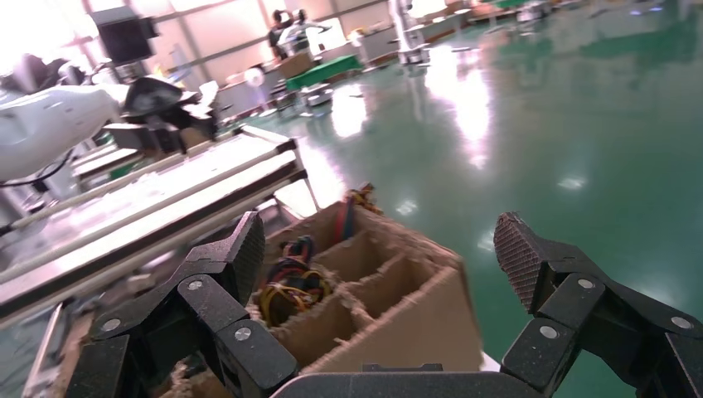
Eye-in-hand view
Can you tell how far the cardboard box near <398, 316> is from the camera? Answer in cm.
31.9 centimeters.
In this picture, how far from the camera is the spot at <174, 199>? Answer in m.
The camera is 1.131 meters from the spot at <174, 199>.
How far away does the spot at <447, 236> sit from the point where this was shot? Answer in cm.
The spot at <447, 236> sits about 195.8 centimeters away.
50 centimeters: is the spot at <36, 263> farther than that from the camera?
yes
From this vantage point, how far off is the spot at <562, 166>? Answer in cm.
220.5 centimeters.
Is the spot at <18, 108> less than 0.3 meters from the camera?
no
